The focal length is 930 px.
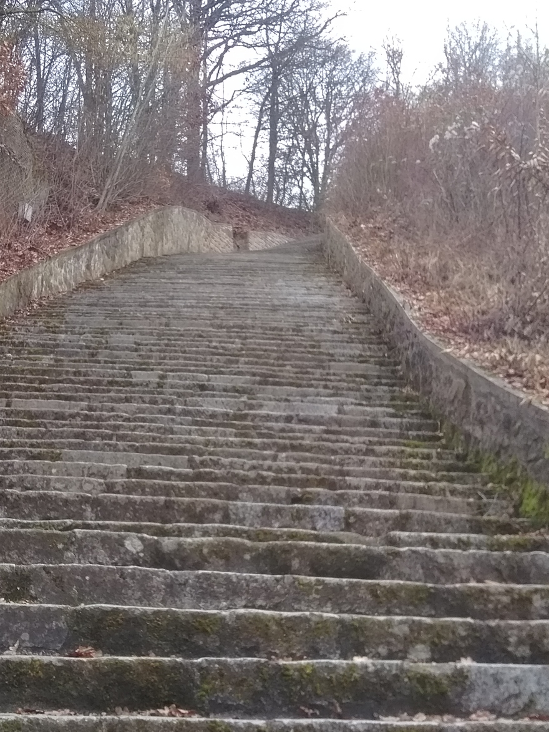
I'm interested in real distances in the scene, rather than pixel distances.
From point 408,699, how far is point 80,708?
135cm

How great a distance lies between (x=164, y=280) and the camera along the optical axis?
15845mm

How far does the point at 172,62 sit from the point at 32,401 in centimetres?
1360

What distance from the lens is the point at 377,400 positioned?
918 centimetres

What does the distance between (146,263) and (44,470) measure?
42.0ft

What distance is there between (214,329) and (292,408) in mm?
3320

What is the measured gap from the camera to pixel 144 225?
19.6m

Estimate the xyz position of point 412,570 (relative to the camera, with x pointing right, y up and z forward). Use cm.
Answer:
(75, -112, 511)

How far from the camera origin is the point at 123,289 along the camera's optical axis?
47.6 feet

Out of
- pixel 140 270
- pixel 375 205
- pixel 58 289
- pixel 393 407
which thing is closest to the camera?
pixel 393 407

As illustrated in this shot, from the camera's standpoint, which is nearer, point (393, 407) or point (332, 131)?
point (393, 407)

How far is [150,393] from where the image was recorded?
8576 millimetres

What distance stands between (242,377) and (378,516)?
12.3 ft

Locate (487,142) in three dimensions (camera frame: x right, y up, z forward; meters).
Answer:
(2.44, 2.57, 11.23)

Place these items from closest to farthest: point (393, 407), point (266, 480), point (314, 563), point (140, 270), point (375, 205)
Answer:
point (314, 563)
point (266, 480)
point (393, 407)
point (140, 270)
point (375, 205)

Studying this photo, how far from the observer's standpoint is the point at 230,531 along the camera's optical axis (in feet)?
17.5

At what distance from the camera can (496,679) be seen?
3933 mm

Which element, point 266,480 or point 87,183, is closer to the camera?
point 266,480

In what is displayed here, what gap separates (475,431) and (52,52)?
14570 mm

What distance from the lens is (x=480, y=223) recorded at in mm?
14580

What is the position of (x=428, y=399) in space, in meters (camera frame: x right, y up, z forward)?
(1.43, -0.32, 8.92)

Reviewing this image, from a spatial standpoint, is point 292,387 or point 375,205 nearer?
point 292,387
